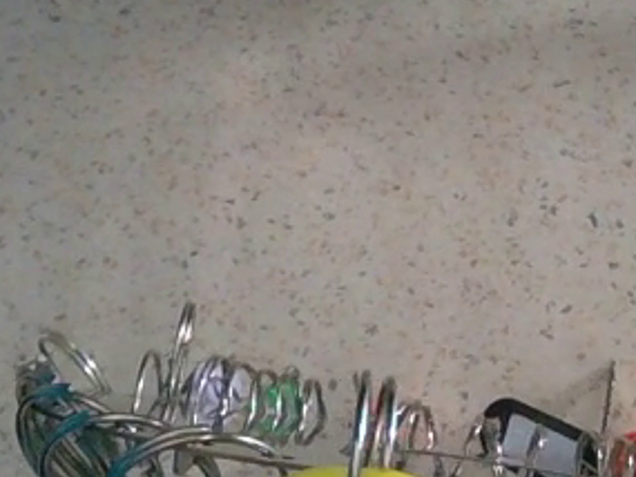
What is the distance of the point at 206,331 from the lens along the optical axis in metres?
0.33

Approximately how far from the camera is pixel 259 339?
322 mm

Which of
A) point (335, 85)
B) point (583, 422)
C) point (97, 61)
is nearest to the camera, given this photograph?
point (583, 422)

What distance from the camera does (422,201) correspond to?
324 mm

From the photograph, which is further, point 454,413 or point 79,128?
point 79,128

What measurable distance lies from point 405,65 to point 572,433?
150 mm

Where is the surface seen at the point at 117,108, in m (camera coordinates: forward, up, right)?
(0.357, 0.054, -0.082)

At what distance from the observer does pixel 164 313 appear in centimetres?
33.1

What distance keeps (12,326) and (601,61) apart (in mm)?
248

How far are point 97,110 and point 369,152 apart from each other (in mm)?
115

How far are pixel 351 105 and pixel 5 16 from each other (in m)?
0.16

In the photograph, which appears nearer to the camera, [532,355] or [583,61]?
[532,355]

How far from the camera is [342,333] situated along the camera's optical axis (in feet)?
1.04

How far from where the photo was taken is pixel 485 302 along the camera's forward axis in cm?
31.0

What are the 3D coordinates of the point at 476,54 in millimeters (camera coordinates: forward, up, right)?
(335, 72, 62)

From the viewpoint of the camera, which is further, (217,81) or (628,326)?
(217,81)

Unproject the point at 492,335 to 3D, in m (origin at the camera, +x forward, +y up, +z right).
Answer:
(0.307, -0.034, 0.062)

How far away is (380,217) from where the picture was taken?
1.067 feet

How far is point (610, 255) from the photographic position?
0.31 metres

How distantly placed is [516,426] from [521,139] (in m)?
0.10

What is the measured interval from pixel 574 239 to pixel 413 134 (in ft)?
0.23

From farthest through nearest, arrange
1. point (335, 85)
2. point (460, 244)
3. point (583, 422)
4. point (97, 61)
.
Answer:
point (97, 61) → point (335, 85) → point (460, 244) → point (583, 422)

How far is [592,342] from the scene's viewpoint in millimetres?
300
